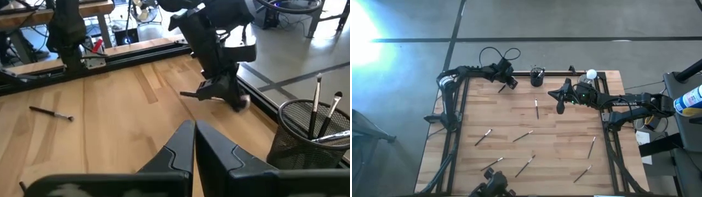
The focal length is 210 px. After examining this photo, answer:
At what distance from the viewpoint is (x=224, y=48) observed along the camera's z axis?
37.5 centimetres

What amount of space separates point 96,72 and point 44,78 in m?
0.133

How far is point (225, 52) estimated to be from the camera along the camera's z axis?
0.378 m

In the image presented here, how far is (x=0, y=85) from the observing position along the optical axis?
0.548 meters

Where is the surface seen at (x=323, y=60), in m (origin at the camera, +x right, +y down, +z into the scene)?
(1.677, -0.426, 2.279)

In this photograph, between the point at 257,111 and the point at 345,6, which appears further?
the point at 345,6

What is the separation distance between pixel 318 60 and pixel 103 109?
2.590 metres

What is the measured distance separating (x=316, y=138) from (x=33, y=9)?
5.620 feet

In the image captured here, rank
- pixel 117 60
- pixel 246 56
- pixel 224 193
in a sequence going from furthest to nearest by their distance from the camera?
pixel 117 60, pixel 246 56, pixel 224 193

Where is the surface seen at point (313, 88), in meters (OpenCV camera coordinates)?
(1.274, -0.091, 1.867)

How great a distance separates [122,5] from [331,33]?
3.410 metres

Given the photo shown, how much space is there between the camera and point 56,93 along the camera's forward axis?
0.530 metres

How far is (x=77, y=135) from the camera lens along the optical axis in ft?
1.329

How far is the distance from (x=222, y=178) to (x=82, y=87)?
55.1 cm

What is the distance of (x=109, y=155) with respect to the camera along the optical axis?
360 millimetres

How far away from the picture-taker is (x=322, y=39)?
2737 millimetres

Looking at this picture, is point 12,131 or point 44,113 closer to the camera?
point 12,131

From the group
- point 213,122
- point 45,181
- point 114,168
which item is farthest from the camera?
point 213,122

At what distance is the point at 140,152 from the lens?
0.360 metres

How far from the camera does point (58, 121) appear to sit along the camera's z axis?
44.1 centimetres

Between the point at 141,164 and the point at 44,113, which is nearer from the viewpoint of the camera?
the point at 141,164

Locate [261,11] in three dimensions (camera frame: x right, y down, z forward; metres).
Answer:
(1.333, -1.326, 3.103)

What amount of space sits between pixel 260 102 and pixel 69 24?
47.3 cm
